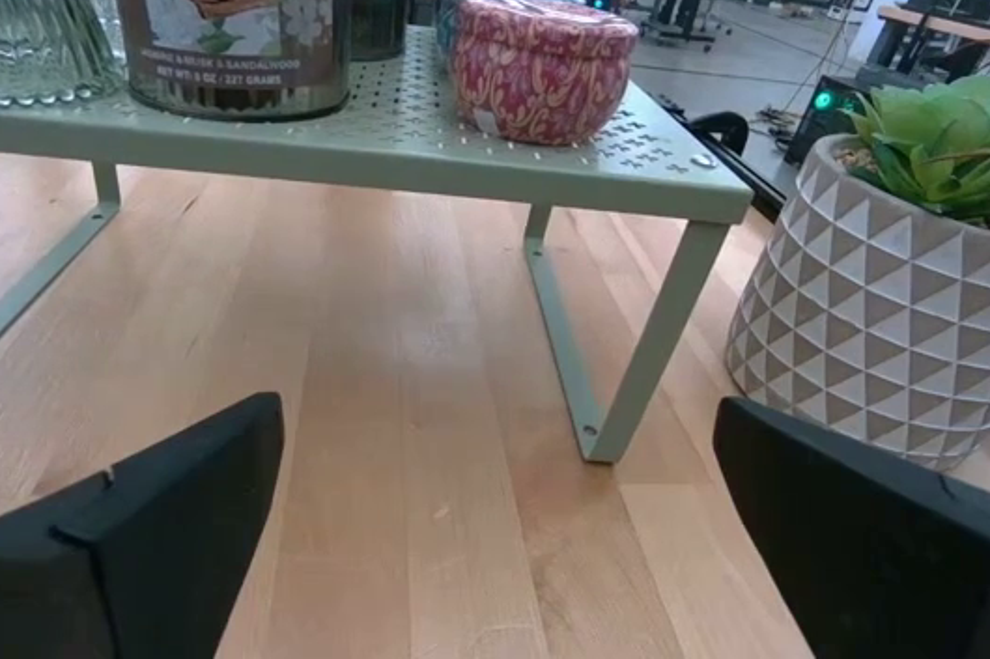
Input: How far does the hand have to reach forward to get level with the pink holder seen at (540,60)?
Output: 11 centimeters
Input: vertical offset, wrist-cam image, gripper line to the pink holder
Output: up by 7 centimeters
Input: Is the pink holder on the left or right of the gripper as seen in the photo?
Output: right
